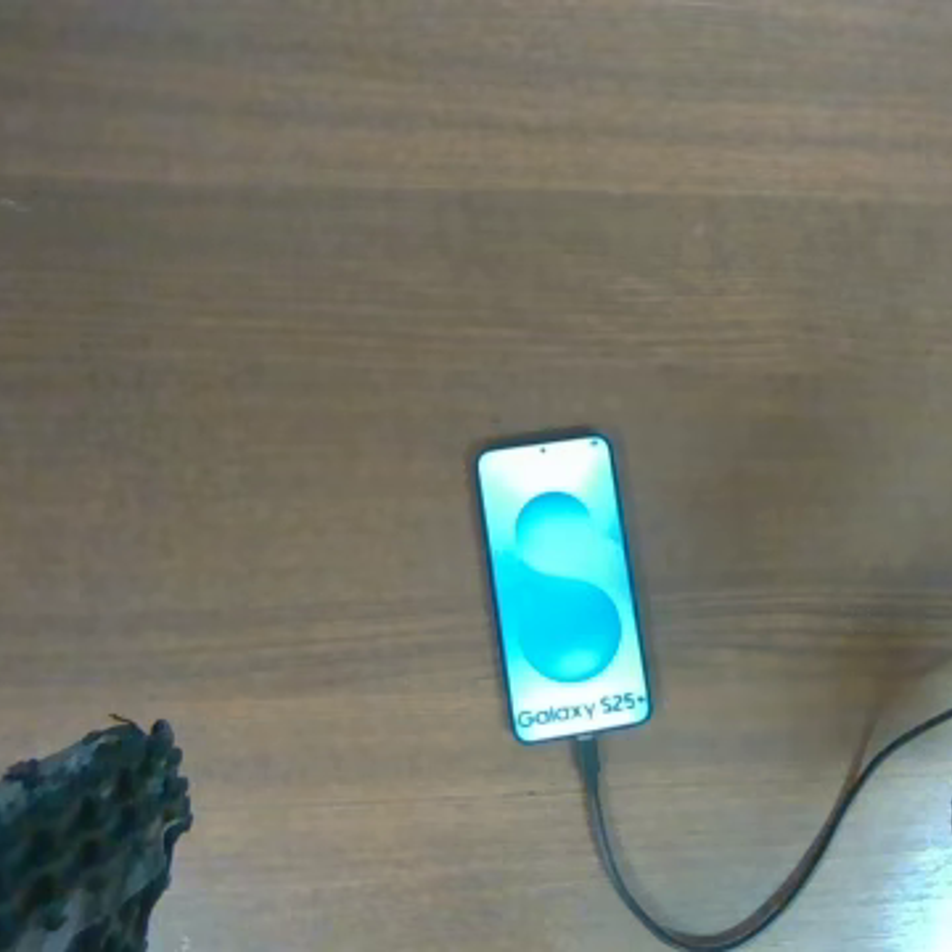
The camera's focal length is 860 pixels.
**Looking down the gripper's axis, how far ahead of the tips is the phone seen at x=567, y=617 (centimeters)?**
31.1 centimeters

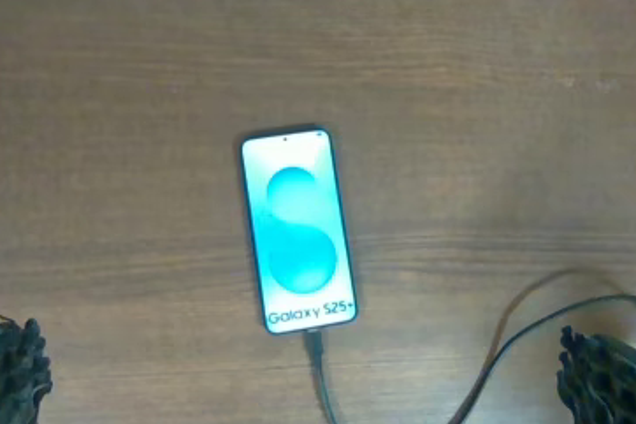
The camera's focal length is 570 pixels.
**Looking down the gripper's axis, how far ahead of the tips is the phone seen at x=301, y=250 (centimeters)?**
31.1 centimeters

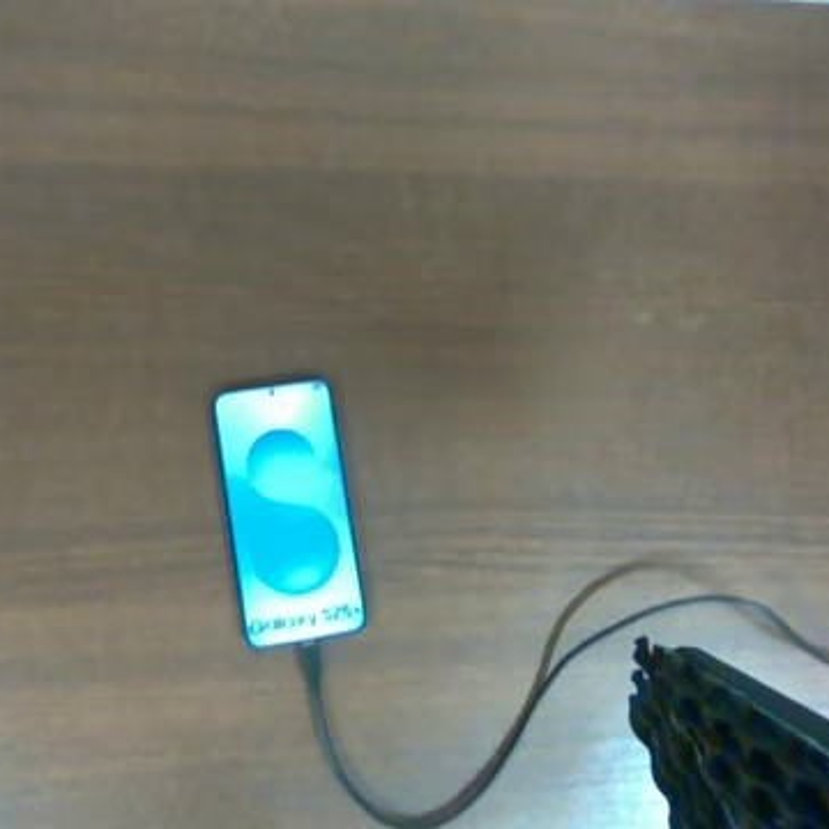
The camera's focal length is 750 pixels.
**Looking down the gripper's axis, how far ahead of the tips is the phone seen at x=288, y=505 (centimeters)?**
32.1 centimeters

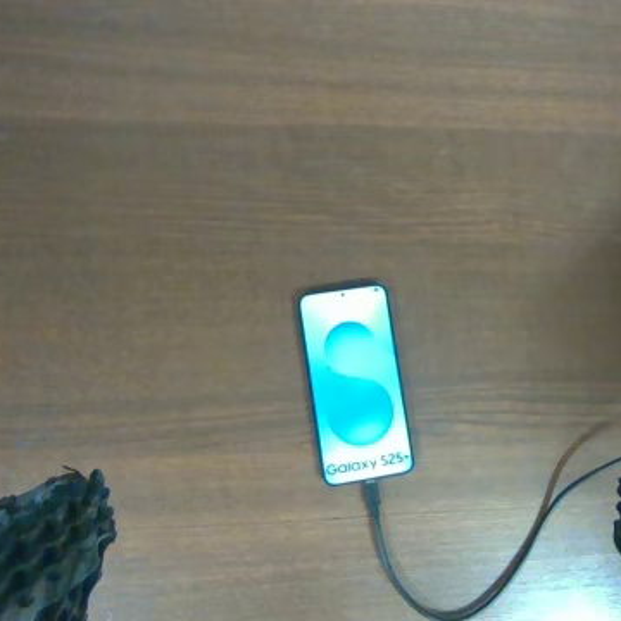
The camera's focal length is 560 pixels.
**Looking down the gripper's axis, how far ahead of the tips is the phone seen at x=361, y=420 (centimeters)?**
30.4 centimeters

